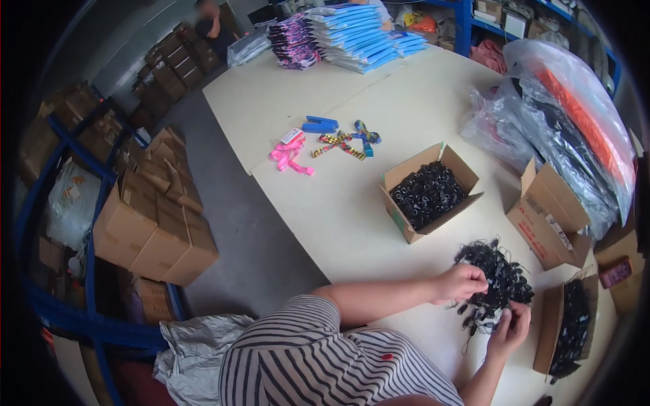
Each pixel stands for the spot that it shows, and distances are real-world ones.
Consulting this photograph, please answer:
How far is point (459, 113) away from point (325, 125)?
0.46 metres

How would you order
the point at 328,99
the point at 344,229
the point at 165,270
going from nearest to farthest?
the point at 344,229 < the point at 328,99 < the point at 165,270

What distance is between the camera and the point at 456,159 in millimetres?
352

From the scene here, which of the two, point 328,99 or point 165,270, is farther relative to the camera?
point 165,270

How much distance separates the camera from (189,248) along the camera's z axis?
3.751 feet

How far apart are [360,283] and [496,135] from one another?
0.54 m

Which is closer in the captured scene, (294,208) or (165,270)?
(294,208)

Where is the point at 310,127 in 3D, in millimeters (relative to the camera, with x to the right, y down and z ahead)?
(-75, -250, 640)

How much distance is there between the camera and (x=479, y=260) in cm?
36.0

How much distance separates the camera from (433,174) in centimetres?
38.0

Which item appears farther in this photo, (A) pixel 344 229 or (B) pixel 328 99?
(B) pixel 328 99

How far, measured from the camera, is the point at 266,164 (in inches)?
25.26

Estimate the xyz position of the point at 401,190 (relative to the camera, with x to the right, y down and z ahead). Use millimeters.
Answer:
(131, -28, 390)

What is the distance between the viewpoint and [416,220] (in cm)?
36.2

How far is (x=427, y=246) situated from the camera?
419mm

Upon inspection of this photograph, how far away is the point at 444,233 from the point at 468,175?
0.488ft

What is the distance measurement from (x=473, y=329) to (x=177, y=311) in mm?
1745

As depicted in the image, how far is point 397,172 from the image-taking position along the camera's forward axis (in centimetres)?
40.5

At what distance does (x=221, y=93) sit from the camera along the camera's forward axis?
1014 mm

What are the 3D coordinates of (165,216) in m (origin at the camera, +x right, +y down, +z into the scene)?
(-1.136, 0.078, 1.065)

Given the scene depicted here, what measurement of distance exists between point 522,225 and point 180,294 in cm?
204.7

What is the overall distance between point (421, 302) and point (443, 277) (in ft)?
0.20

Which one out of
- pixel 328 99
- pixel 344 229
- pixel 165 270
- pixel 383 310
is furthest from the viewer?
pixel 165 270
